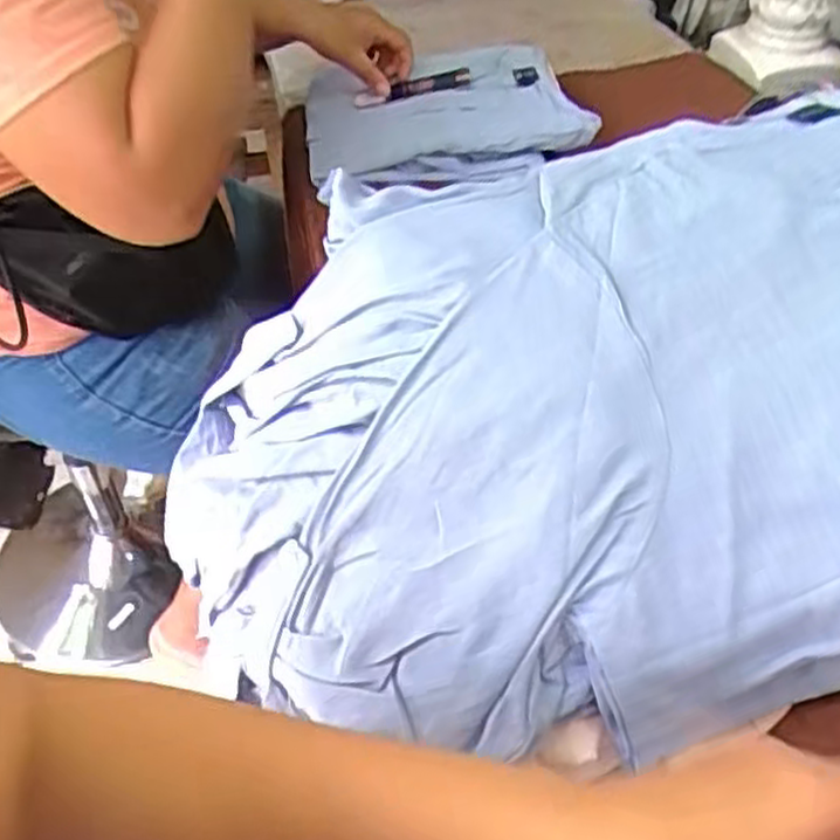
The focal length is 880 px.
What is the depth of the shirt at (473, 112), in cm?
89.6
